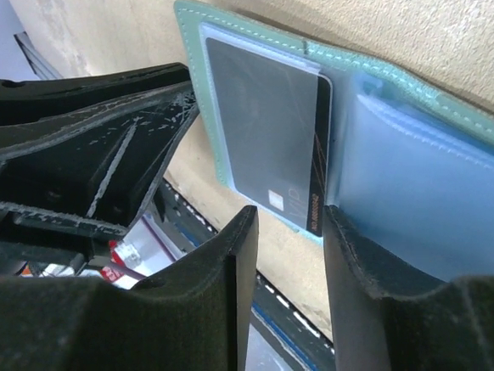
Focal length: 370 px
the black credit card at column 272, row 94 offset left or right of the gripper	0.6 centimeters to the left
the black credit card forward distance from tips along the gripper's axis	2.1 centimeters
